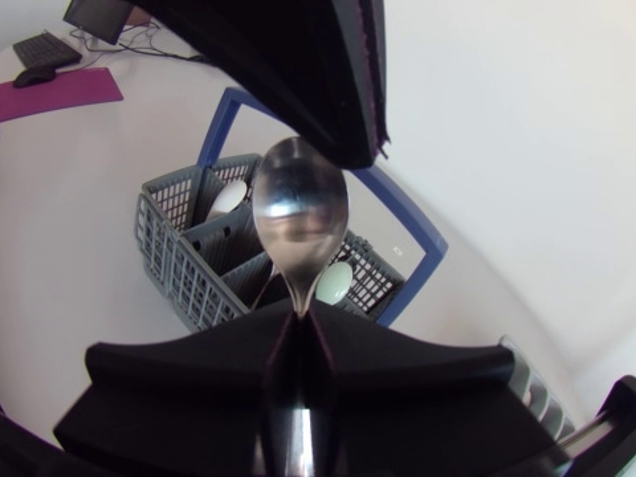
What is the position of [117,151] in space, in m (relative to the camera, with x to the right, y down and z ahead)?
(-0.327, -0.139, 0.398)

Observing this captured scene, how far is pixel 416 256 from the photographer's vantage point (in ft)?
1.814

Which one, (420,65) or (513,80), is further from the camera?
(420,65)

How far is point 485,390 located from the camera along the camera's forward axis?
38mm

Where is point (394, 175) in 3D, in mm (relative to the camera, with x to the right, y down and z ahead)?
(206, -168, 783)

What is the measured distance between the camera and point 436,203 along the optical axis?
742mm

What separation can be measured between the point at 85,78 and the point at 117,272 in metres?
0.602

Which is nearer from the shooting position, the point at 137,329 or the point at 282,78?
the point at 282,78

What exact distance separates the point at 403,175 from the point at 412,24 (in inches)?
16.58

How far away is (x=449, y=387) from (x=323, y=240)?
5.5 centimetres

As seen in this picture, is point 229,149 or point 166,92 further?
point 166,92

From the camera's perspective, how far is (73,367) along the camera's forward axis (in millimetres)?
188

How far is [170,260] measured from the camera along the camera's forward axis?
0.228 metres

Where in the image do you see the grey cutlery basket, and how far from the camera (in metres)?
[178,252], 0.216 metres

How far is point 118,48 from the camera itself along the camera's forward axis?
705 millimetres

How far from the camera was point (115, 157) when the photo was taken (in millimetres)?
389

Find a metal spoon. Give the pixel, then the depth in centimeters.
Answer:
(301, 211), 8.2 centimeters

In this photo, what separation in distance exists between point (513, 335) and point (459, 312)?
0.578ft

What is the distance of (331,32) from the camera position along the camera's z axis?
0.044 metres
